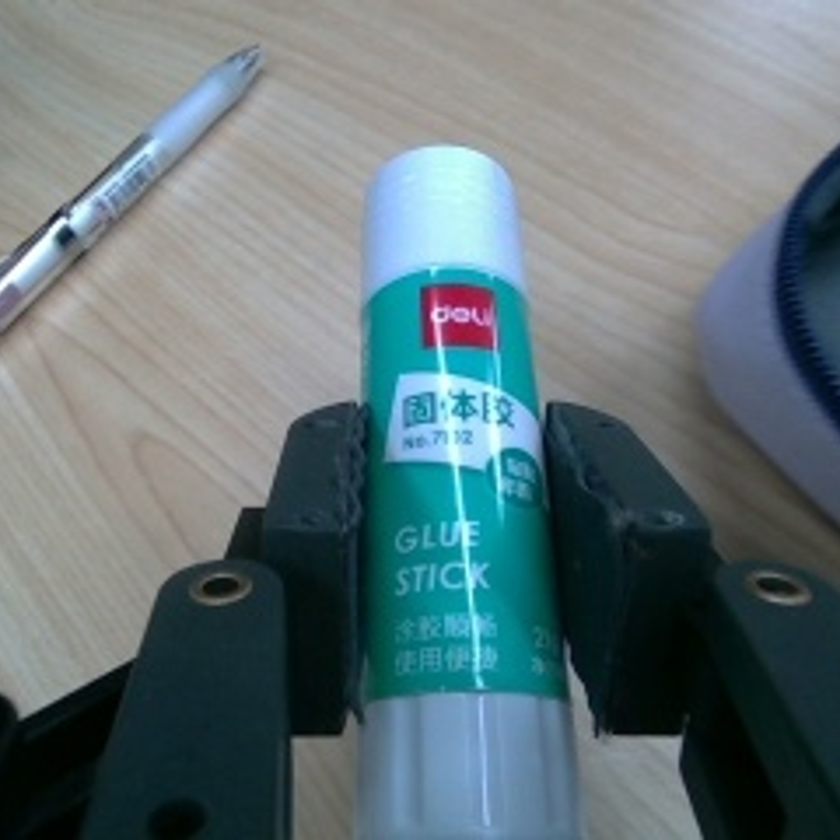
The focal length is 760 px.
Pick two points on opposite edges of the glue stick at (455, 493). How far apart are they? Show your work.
Actual size: about 2.1 cm
Edge pixels: (369, 493), (544, 493)
Size in pixels = 544 - 369 = 175 px
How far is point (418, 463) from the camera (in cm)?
9.1
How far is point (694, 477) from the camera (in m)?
0.15
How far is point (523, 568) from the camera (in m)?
0.09
